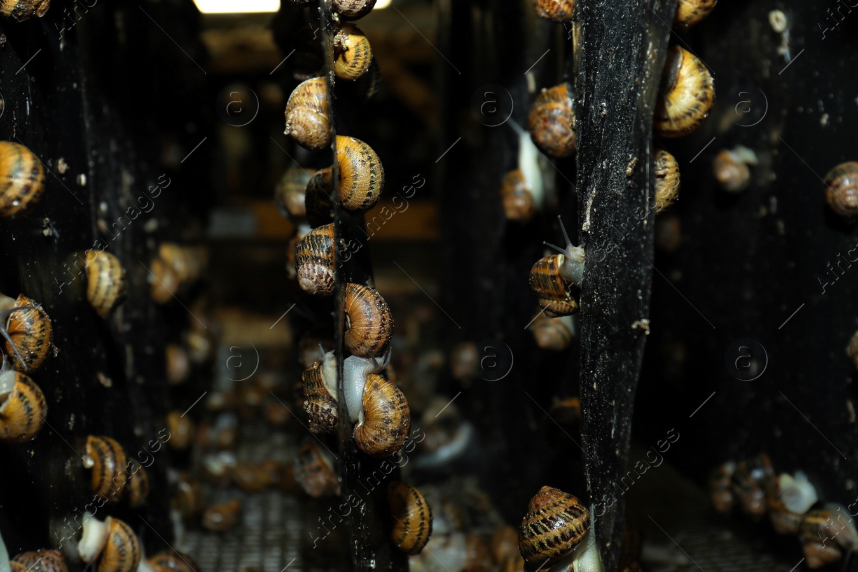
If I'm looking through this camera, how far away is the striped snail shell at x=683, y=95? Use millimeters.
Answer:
approx. 361 millimeters
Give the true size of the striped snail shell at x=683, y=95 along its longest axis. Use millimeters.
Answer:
approx. 30 millimeters
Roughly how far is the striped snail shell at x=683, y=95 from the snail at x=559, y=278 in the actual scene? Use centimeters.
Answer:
approx. 7.6 centimeters
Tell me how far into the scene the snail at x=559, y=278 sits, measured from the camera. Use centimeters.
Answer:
approx. 36.7 centimeters
